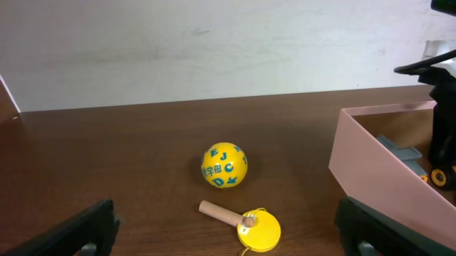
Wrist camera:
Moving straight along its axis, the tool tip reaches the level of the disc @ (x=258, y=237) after 0.106 m.
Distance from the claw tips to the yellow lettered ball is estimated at 0.226 m.
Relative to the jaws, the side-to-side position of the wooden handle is 0.006 m to the right.
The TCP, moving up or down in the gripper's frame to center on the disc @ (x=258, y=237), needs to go 0.149 m down.
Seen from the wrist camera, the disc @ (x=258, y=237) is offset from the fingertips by 0.034 m to the right.
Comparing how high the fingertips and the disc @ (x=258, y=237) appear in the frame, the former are higher.
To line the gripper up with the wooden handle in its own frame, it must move 0.146 m down.
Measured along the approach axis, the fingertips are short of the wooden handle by 0.128 m.
